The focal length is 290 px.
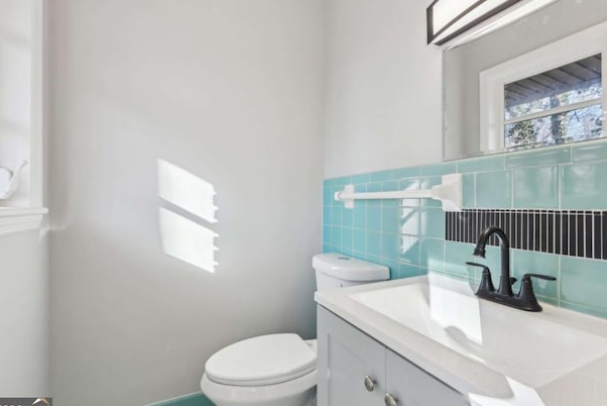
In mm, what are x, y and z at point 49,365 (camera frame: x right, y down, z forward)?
(-1060, 678, 1256)

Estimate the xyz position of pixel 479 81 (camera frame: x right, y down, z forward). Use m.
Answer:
(0.58, -0.40, 0.95)

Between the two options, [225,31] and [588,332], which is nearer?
[588,332]

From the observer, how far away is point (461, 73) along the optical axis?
100 cm

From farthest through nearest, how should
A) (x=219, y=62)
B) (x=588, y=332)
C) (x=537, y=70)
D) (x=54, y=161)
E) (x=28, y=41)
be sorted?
(x=219, y=62), (x=54, y=161), (x=28, y=41), (x=537, y=70), (x=588, y=332)

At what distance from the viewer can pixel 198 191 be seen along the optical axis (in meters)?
1.49

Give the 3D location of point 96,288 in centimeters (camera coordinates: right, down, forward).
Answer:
(-92, 38, 133)

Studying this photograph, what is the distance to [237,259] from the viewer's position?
5.16 feet

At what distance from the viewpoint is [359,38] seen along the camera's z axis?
1495mm

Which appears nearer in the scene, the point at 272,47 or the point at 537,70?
the point at 537,70

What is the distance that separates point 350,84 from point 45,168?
143 cm

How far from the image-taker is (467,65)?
3.22 feet

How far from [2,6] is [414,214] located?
1626 millimetres

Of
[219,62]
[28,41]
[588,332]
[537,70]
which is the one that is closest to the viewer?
[588,332]

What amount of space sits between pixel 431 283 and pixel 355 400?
467 millimetres

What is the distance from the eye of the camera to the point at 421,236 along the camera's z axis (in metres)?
1.11

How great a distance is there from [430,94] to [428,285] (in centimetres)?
70

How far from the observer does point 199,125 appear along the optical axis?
1.50m

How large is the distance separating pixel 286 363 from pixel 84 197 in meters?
1.12

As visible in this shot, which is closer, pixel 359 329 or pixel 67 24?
pixel 359 329

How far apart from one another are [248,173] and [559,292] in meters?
1.34

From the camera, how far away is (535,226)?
77 cm

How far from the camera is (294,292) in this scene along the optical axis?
5.61 ft
